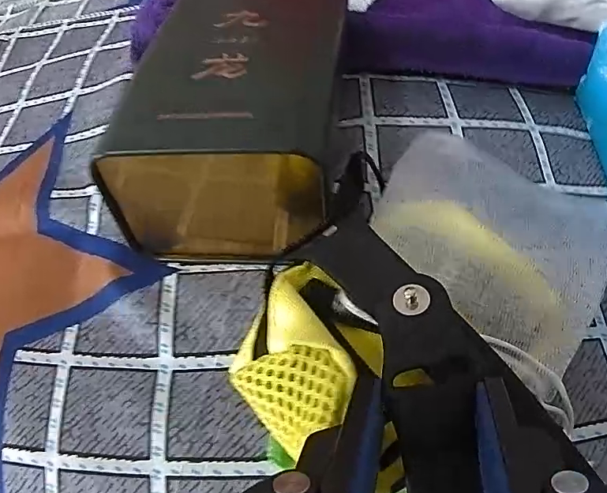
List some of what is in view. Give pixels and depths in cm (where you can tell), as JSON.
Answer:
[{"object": "bed", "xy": [41, 431], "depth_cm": 15.4}, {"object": "dark tin", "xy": [238, 131], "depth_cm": 14.4}, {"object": "stiff black clip", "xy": [428, 352], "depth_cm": 12.1}, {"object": "gauze pouch", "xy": [515, 226]}, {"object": "yellow mesh bag", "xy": [294, 380]}]

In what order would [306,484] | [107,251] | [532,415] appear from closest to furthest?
[306,484] → [532,415] → [107,251]

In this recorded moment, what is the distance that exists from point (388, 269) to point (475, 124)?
0.13 metres

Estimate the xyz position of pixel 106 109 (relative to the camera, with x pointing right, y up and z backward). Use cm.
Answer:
(-10.9, 7.2, -24.0)

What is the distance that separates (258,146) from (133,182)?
4.7 centimetres

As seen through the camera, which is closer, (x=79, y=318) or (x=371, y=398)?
(x=371, y=398)

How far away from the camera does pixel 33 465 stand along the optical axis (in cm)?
14.7

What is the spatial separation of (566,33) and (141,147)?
0.920 feet

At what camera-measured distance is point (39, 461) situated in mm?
148

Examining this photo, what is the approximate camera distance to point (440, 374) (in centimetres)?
11.7

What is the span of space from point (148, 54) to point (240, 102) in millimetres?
56

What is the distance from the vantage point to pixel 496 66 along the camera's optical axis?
0.769 feet

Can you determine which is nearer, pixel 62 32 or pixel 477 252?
pixel 477 252

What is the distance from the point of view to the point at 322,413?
4.69 inches

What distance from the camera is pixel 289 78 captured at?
0.16 m

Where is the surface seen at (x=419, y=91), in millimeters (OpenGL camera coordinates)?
(59, 83, -244)

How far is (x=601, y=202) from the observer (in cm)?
19.1

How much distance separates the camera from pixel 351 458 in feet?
0.28
